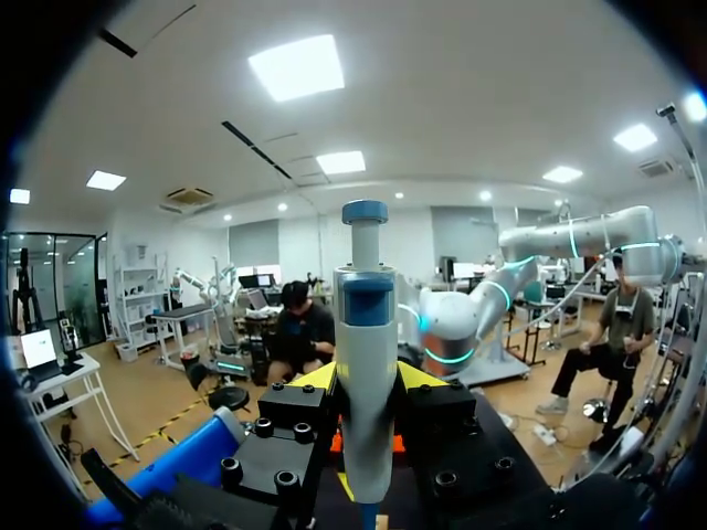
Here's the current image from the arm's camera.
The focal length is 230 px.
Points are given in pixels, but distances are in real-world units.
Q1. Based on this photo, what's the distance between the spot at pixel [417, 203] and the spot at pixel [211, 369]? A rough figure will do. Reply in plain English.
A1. Estimated: 16ft.

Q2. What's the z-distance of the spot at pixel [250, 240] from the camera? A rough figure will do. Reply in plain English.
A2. Close to 18ft.

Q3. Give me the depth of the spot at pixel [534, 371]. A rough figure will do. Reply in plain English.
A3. Depth: 6ft.

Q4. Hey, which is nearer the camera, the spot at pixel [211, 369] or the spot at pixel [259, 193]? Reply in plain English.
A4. Looks like the spot at pixel [211, 369].

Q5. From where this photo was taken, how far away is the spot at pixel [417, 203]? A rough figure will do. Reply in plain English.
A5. I'd say 17ft.

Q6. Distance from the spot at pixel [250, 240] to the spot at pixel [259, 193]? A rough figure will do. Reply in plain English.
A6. Roughly 7ft.

